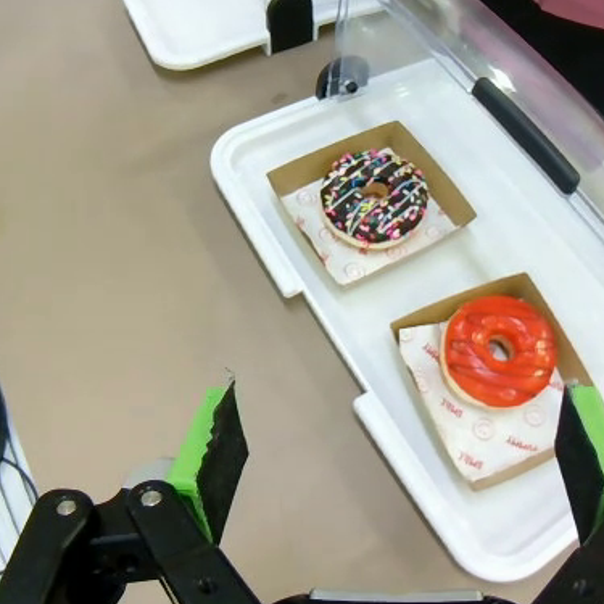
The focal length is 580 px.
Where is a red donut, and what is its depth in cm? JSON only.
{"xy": [480, 377], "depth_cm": 42.6}
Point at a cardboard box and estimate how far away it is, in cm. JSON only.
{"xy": [310, 168], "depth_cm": 52.1}
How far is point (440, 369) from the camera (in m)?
0.444
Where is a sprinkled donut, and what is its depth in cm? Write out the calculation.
Location: (374, 192)
Opposite edges: (321, 199), (427, 199)
Span in pixels = 427 − 321 = 106 px
Physical span ≈ 9.1 cm
Depth = focal length × physical span / span in pixels = 580 × 9.1 / 106 = 49.8 cm
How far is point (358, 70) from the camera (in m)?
0.543
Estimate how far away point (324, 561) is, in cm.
37.5
